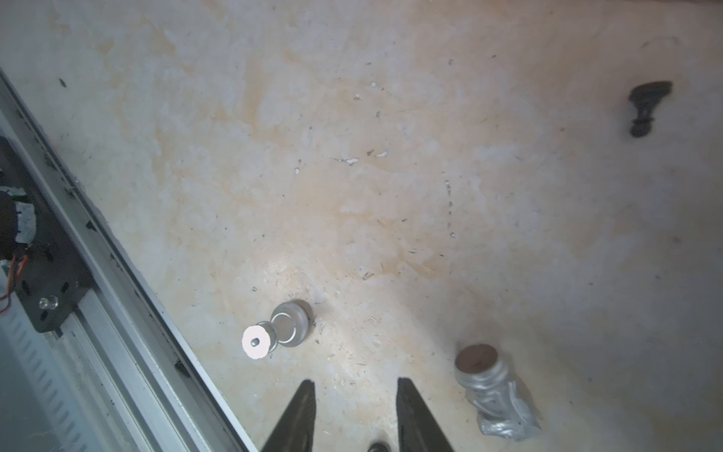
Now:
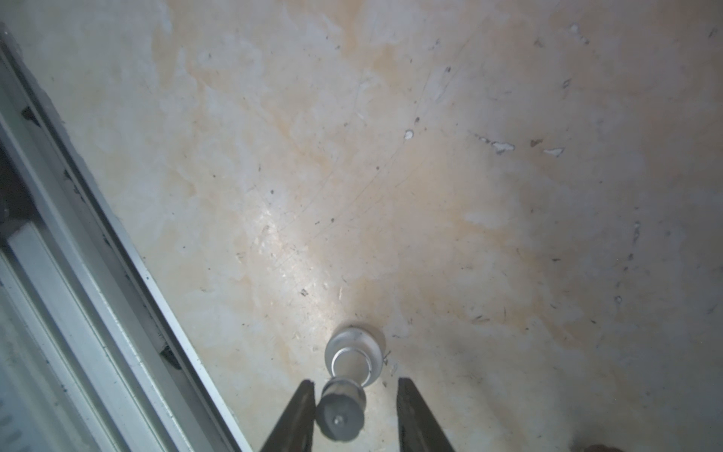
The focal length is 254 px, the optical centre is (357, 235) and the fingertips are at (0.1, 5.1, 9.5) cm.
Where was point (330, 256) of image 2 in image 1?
[265, 259]
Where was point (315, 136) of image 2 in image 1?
[245, 188]
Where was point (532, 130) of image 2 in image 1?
[366, 146]
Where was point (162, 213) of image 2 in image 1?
[164, 261]
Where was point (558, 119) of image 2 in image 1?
[379, 135]
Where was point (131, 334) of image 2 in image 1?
[152, 350]
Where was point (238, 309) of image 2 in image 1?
[216, 313]
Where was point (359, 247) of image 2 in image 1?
[282, 248]
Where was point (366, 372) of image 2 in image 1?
[293, 329]
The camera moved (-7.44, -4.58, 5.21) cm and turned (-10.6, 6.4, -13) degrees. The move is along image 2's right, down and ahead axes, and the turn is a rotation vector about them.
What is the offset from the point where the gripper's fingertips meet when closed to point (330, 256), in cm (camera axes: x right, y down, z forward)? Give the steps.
Match in image 1: (265, 259)
Lens distortion: small
With the camera's turn undone = (265, 259) rotated by (10.6, -6.4, 13) degrees = (233, 186)
Shift in x = 233 - 330 = -97 px
Pixels from centre = 233 - 357 = -124 px
Depth = (focal length × move right - pixels from centre × move ahead) / shift = (254 × (-7.44) - (-124) × 5.21) / (-97) = (-1889.76 - (-646.04)) / (-97) = -1243.72 / (-97) = 12.8 cm
Right of the camera = (x - centre x) × depth / focal length = (330 - 357) × 12.8 / 254 = -1.4 cm
Down from the camera = (y - centre y) × depth / focal length = (256 - 235) × 12.8 / 254 = 1.1 cm
From the fingertips = (right, down, depth) - fingertips = (-1.4, 1.1, 12.8) - (0.1, 5.1, 9.5) = (-1.5, -4.0, 3.3) cm
Between the fingers? no
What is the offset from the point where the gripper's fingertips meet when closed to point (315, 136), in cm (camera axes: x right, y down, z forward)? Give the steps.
Match in image 1: (245, 188)
Lens distortion: small
With the camera's turn undone = (245, 188) rotated by (10.6, -6.4, 13) degrees = (222, 102)
Shift in x = 222 - 315 = -93 px
Pixels from centre = 222 - 357 = -135 px
Depth = (focal length × move right - pixels from centre × move ahead) / shift = (254 × (-7.44) - (-135) × 5.21) / (-93) = (-1889.76 - (-703.35)) / (-93) = -1186.41 / (-93) = 12.8 cm
Right of the camera ≈ -2.1 cm
Down from the camera ≈ -4.7 cm
From the fingertips = (right, down, depth) - fingertips = (-2.1, -4.7, 12.8) - (0.1, 5.1, 9.5) = (-2.2, -9.8, 3.3) cm
Between the fingers? no
